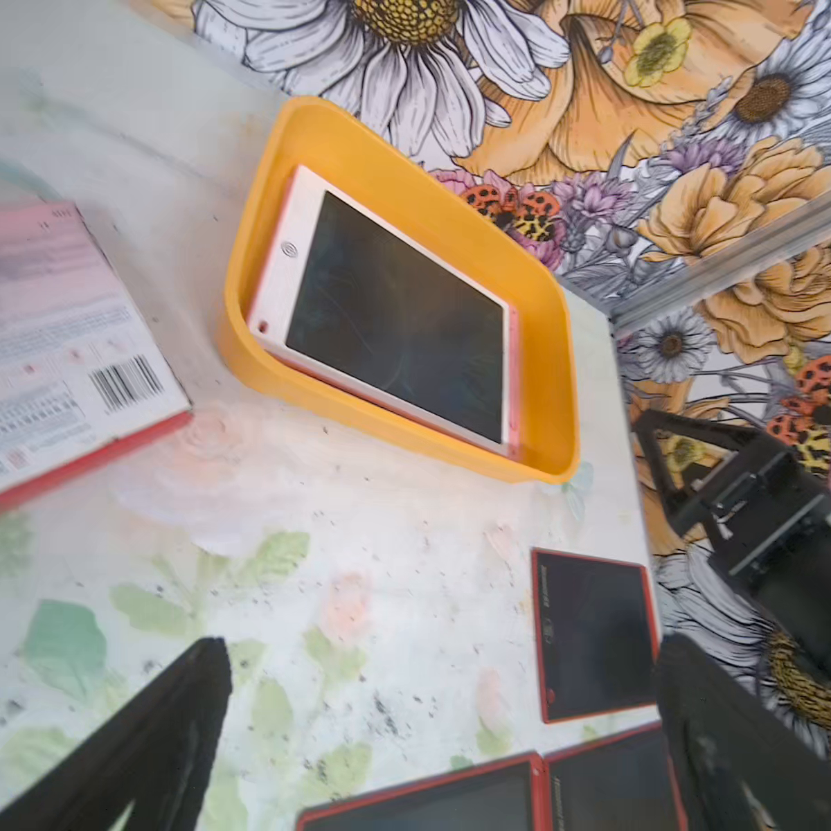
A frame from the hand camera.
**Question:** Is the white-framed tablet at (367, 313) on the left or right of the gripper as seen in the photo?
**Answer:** Left

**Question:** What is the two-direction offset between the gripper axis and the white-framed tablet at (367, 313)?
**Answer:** Left: 7.2 cm and down: 3.3 cm

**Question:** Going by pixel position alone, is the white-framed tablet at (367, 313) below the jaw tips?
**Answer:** No

